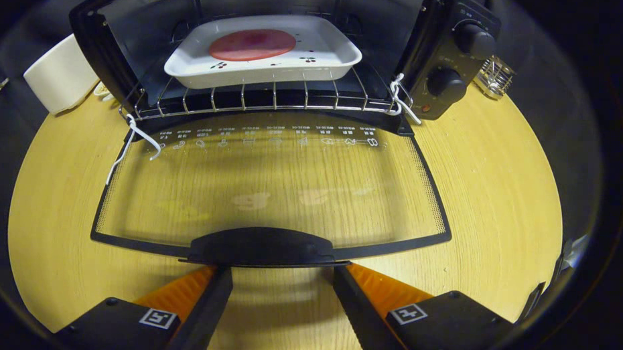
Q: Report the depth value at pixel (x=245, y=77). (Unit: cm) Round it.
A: 13
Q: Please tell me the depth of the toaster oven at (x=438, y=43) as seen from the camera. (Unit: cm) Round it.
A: 12
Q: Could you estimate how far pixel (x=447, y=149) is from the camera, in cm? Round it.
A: 22
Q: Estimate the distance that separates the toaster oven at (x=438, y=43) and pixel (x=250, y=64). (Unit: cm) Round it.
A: 15
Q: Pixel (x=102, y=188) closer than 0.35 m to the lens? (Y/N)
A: Y
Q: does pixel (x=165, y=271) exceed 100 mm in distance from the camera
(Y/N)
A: Y
